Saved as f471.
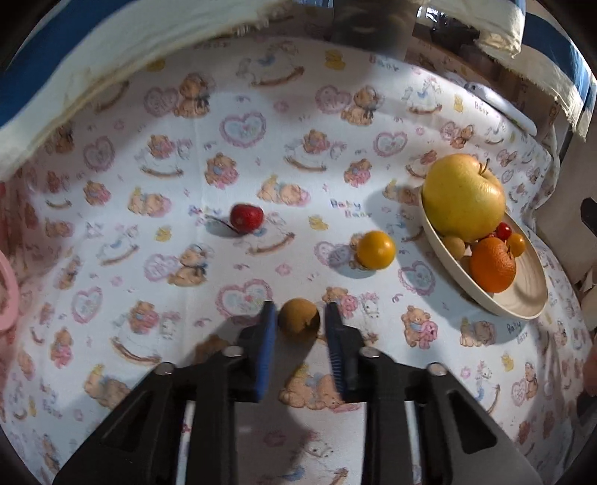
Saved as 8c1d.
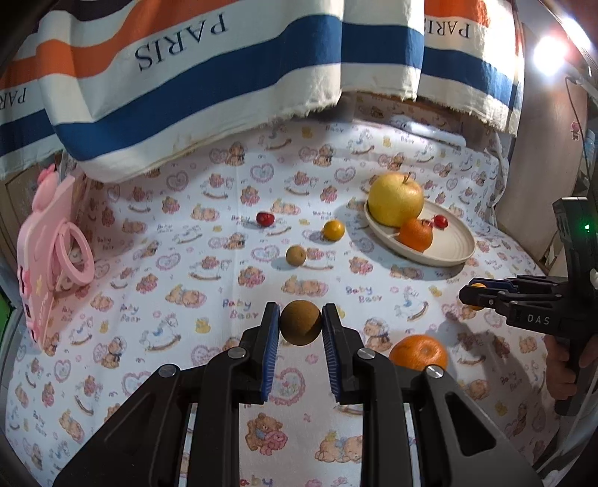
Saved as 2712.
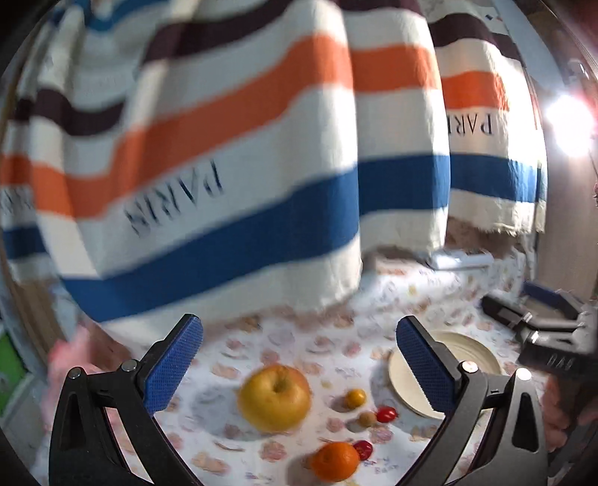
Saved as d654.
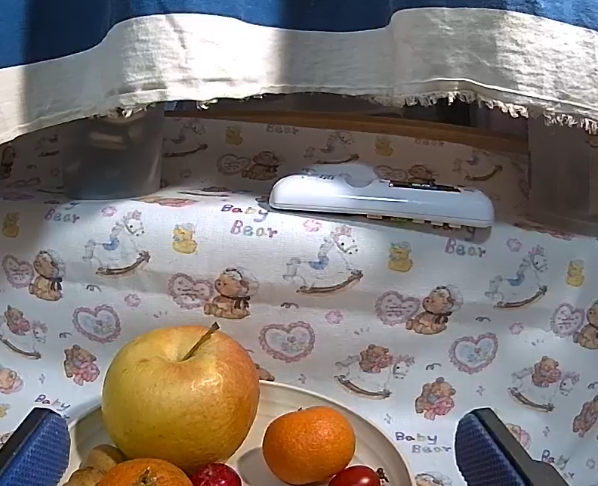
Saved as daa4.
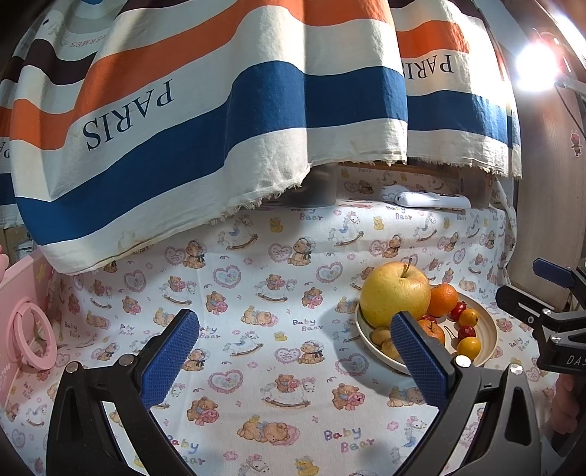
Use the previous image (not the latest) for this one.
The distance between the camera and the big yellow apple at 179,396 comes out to 20.9 cm.
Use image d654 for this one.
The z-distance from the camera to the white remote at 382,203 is 27.4 cm.
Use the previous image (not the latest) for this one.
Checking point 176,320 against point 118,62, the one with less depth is point 118,62.
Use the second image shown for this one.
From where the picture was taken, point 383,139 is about 32.0 cm away.
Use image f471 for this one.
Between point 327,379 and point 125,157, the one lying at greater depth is point 125,157.
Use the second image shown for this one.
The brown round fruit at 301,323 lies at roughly 10.5 cm from the camera.
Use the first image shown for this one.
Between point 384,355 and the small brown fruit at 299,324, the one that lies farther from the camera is the small brown fruit at 299,324.
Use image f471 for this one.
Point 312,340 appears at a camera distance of 12.6 cm.
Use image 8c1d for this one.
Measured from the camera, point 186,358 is 17.0 cm away.
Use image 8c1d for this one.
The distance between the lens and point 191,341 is 18.4 cm.
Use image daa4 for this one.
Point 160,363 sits 6.0 cm from the camera.
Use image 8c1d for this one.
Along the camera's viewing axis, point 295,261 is 26.3 cm out.
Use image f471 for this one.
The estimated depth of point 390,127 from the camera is 17.1 cm.
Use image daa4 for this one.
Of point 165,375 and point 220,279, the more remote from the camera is point 220,279.
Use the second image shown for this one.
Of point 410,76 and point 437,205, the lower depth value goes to point 410,76.
